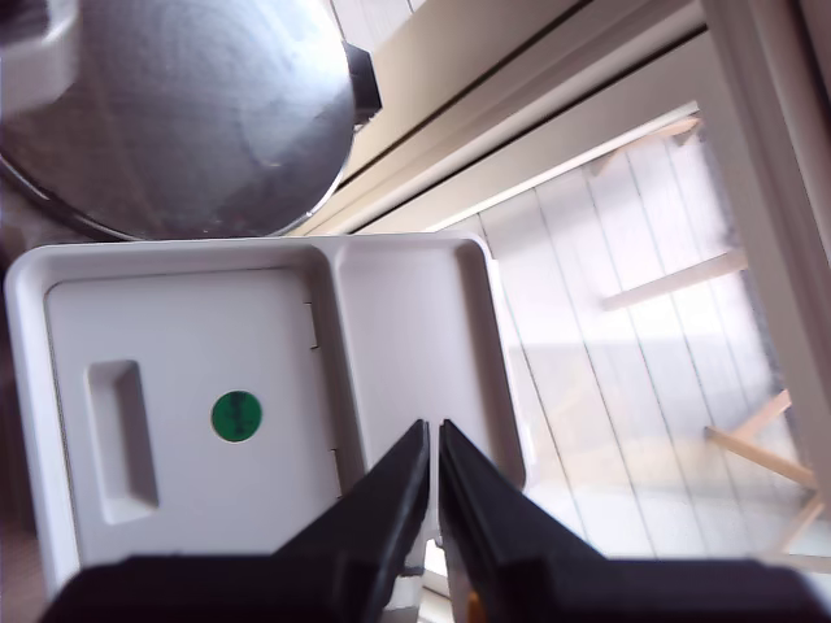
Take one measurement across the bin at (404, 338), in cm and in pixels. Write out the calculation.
True span ≈ 38.0 cm
Edge pixels: (26, 441), (515, 424)
Span in the image = √((515 − 26)² + (441 − 424)²) = 489 px
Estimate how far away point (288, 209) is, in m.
0.49
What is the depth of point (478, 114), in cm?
59.4
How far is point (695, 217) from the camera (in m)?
0.54
